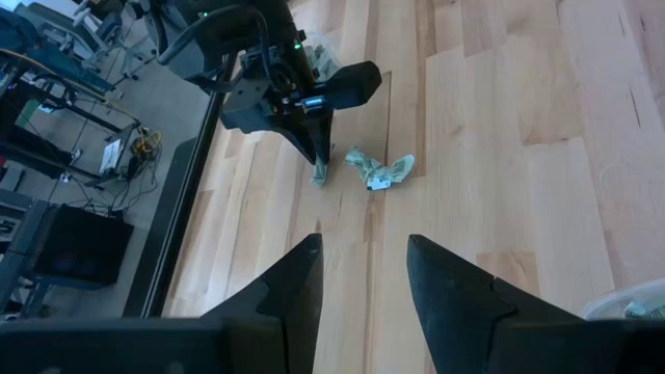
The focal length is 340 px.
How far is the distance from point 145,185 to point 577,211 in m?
2.968

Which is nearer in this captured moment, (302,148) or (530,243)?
(530,243)

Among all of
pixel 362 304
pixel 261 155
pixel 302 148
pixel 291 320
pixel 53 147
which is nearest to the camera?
pixel 291 320

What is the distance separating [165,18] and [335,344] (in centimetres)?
31.6

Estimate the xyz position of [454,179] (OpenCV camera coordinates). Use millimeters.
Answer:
(111, -10, 314)

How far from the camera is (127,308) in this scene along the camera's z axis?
2.161m

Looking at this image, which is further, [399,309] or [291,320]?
[399,309]

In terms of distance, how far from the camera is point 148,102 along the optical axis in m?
3.366

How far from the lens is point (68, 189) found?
3.122 meters

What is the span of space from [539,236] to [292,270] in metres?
0.244

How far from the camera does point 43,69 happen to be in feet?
9.309

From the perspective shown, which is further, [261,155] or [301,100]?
[261,155]

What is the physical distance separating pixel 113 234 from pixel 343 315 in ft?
8.766

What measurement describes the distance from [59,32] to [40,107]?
1.104 meters

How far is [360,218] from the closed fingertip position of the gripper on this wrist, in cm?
25.0

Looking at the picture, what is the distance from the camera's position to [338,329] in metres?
0.323

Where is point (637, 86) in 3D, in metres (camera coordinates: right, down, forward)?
(0.233, -0.080, 0.257)

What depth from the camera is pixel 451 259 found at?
86 mm

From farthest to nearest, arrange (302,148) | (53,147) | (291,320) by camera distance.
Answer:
1. (53,147)
2. (302,148)
3. (291,320)

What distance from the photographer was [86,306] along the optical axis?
2484 millimetres

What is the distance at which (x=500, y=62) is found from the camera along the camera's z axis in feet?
1.095

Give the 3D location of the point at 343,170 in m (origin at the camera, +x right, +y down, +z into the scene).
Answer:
(0.009, -0.023, 0.398)

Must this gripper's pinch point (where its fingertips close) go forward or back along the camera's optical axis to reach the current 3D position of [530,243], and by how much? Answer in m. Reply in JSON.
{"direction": "forward", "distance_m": 0.148}

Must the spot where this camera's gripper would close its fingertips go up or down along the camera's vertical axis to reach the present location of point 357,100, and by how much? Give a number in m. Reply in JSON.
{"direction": "up", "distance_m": 0.101}

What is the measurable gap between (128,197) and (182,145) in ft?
2.368

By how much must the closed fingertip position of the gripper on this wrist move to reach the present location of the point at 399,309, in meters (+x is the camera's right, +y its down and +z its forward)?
(0.046, 0.086, 0.188)

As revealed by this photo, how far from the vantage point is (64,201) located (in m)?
3.064
